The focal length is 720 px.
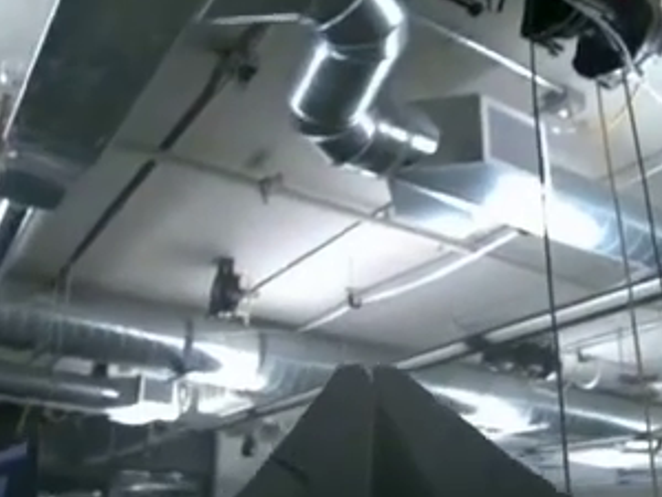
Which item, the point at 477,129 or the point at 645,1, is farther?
the point at 477,129

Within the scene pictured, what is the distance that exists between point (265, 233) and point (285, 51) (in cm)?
116.4

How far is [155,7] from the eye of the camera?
175.0 cm

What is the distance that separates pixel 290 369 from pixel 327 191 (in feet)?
5.674

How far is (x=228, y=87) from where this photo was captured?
8.296 ft

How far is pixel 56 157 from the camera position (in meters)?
2.338

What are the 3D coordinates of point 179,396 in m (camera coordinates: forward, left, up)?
(4.801, 1.033, -1.008)

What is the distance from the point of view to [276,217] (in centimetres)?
326.9

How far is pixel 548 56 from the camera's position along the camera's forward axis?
90.47 inches

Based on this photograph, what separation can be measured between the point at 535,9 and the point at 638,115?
661mm

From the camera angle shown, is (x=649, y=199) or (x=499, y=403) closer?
(x=649, y=199)

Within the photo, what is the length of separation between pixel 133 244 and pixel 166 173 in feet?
2.257

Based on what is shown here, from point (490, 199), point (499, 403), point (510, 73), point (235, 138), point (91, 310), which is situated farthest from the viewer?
point (499, 403)

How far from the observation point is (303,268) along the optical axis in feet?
12.037

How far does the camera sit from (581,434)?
4630 millimetres

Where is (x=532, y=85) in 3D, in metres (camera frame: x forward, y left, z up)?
(2.424, -0.668, 0.541)

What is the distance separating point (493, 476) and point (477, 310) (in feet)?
13.020

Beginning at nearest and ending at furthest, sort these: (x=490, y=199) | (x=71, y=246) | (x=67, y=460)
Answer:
(x=490, y=199)
(x=71, y=246)
(x=67, y=460)

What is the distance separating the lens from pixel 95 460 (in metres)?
4.964

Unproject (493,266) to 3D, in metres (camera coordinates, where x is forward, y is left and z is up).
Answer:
(3.499, -0.781, -0.088)

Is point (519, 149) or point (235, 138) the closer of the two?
point (519, 149)

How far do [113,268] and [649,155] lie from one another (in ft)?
8.652

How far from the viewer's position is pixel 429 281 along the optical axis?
12.051ft
